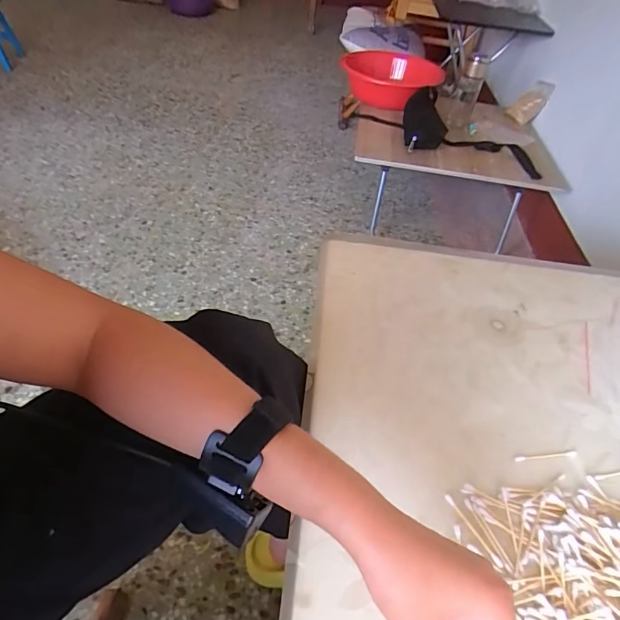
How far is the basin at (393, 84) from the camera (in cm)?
160.4
